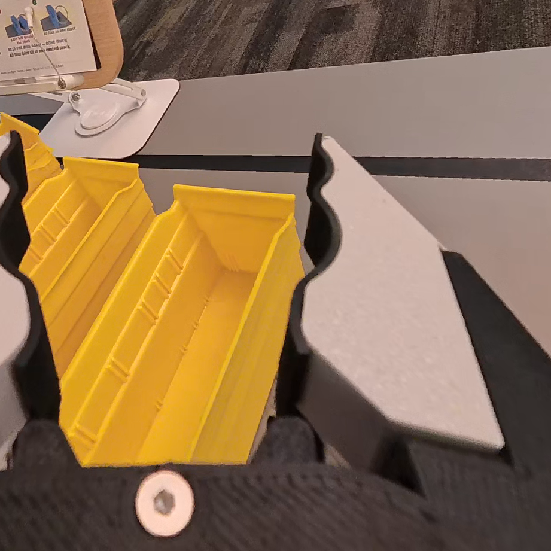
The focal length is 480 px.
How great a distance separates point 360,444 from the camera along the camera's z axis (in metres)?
0.076

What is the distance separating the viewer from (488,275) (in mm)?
399

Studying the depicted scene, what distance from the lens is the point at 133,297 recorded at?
0.355 meters

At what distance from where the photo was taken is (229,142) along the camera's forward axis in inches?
21.87

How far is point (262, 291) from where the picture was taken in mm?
320

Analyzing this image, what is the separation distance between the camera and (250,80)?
61.2 centimetres

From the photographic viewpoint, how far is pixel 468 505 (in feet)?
0.217

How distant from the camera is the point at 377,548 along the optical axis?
0.188 feet

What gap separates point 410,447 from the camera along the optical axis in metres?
0.070
